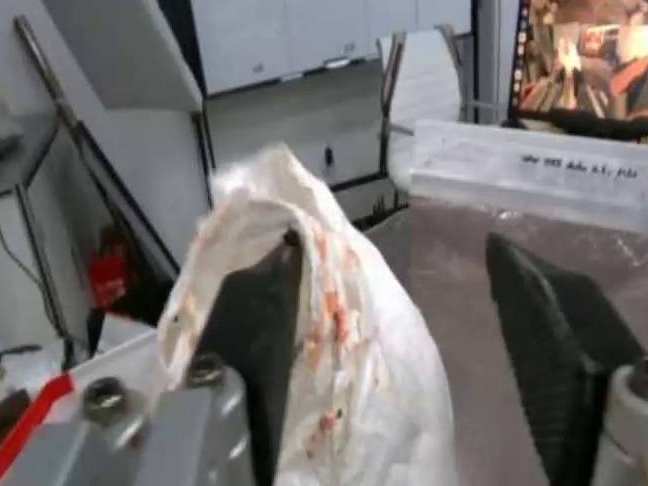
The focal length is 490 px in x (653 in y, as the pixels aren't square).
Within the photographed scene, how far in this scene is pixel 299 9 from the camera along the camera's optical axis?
106.61 inches

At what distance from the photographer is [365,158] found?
127.70 inches

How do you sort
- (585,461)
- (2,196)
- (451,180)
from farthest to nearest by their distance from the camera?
(2,196) → (451,180) → (585,461)

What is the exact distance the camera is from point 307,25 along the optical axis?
2.741 meters

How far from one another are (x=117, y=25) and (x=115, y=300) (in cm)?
135.3

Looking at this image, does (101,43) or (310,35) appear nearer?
(101,43)

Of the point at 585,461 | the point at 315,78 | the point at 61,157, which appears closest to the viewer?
the point at 585,461

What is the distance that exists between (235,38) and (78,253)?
1.111 metres

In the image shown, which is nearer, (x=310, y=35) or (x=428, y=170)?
(x=428, y=170)

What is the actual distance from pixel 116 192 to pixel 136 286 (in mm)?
392

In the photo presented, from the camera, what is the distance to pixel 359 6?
2.838 meters

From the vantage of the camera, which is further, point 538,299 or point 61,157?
point 61,157

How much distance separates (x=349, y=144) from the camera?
3.186 meters

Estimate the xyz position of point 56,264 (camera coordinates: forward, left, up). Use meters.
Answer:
(1.876, 0.988, -0.061)

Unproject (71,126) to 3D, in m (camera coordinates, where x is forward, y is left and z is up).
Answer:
(2.447, 1.207, 0.418)

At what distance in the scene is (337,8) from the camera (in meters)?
2.788

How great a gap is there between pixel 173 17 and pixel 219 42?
3.578ft

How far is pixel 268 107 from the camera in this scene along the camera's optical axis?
9.626 feet

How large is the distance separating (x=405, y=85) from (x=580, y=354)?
250.1 centimetres

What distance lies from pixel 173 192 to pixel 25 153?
1016 mm

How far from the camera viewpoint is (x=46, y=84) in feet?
8.094

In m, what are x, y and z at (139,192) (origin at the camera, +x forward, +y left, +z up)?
(2.793, 1.017, 0.209)

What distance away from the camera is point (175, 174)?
9.316 ft
